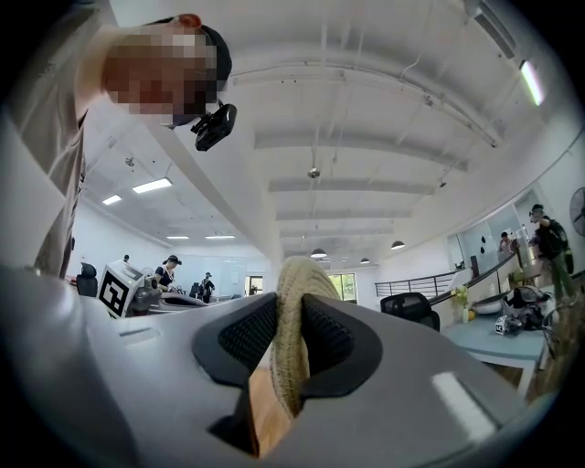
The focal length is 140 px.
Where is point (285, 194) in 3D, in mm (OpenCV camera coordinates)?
(-168, -1024, 3963)

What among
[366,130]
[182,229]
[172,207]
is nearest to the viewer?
[366,130]

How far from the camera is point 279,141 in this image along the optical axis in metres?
2.305

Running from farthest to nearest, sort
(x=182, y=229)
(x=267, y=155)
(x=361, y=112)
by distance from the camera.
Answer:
(x=182, y=229) > (x=267, y=155) > (x=361, y=112)

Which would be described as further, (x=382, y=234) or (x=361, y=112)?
(x=382, y=234)

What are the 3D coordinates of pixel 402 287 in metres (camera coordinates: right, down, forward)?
(5.085, 2.666, 5.049)

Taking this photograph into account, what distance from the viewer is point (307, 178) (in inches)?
136.88

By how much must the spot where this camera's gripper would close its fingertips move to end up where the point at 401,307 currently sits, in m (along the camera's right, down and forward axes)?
(0.662, 0.413, 0.521)

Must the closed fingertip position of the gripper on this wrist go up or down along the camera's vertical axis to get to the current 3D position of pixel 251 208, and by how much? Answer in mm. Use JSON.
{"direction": "up", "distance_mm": 449}

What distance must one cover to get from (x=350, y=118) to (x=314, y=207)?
2.799 metres

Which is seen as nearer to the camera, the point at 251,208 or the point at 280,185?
the point at 251,208

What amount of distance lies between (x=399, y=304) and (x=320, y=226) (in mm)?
5052

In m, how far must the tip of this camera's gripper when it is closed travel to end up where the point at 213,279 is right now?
6.387

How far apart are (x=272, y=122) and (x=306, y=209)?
3.141 meters

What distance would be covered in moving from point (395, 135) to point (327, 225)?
3.962 meters

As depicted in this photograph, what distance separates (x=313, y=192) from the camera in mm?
3895

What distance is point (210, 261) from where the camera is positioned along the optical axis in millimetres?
5474

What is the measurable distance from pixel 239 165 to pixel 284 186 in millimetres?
1865

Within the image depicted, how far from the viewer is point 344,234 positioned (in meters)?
5.771

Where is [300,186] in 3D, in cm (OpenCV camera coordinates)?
(24.1, -118.0, 366.7)

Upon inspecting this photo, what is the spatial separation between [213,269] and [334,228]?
18.039 ft

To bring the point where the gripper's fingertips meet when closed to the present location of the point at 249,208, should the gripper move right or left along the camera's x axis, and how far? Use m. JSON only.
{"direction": "left", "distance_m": 0.766}

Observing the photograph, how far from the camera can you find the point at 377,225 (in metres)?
5.607

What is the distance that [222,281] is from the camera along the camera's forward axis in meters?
5.206

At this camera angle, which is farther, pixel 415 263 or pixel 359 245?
pixel 359 245

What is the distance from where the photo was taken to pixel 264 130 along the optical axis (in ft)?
7.101

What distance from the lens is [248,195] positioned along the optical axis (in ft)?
7.853
